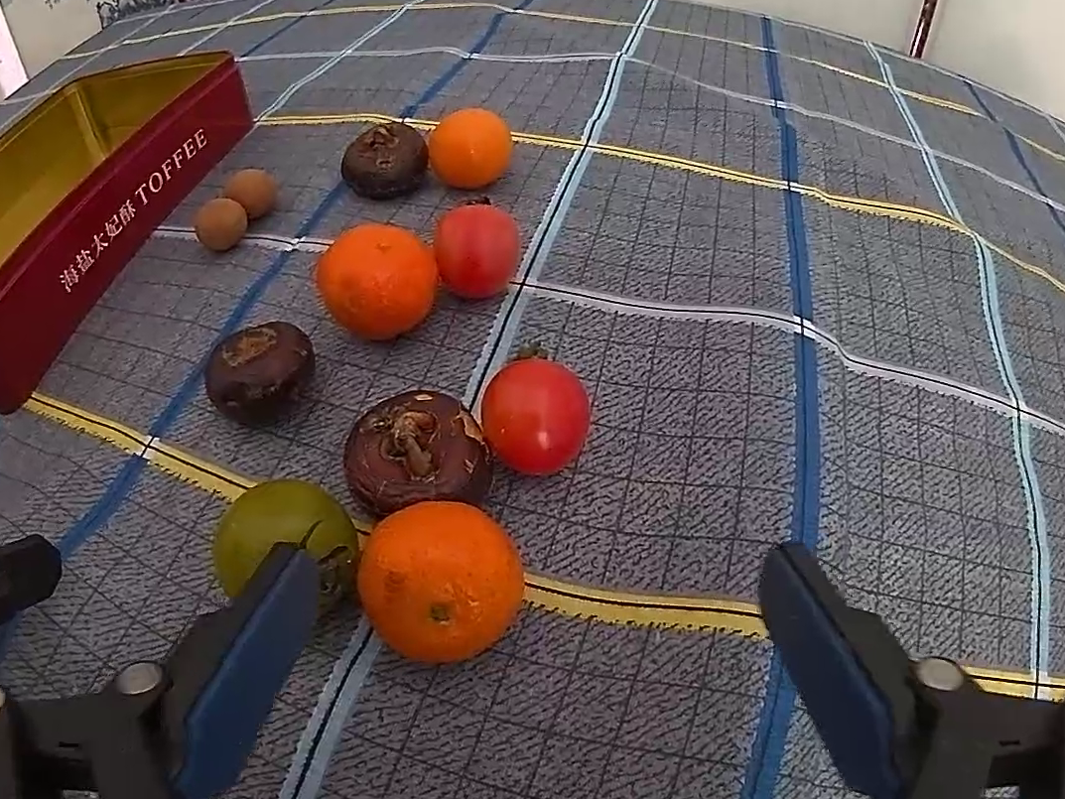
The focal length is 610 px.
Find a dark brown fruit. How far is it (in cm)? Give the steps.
Location: (413, 449)
Endpoints: (344, 458), (486, 443)
Size in pixels = sqrt((486 - 344)**2 + (458 - 443)**2) = 143 px
Real size ~ 3.9 cm
Depth = focal length * real size / size in pixels = 610 * 3.9 / 143 = 16.6 cm
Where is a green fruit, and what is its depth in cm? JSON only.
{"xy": [286, 511], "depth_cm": 13.5}
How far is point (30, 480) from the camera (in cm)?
16.5
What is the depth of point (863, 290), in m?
0.228
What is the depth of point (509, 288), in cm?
22.6
